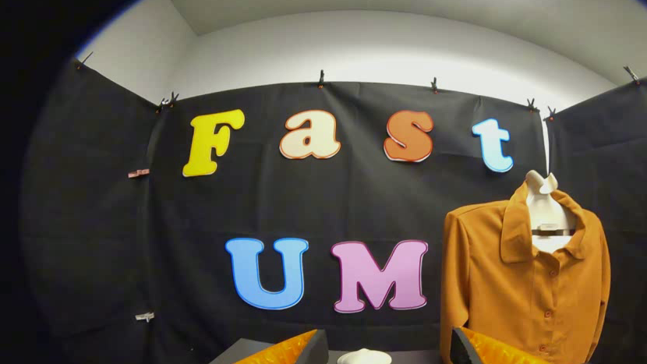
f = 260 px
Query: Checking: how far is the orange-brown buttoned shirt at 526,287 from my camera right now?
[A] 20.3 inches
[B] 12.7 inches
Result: [B] 12.7 inches
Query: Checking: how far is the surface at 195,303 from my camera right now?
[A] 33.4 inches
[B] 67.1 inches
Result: [A] 33.4 inches
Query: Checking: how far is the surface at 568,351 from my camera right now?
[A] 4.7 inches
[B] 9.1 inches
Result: [B] 9.1 inches
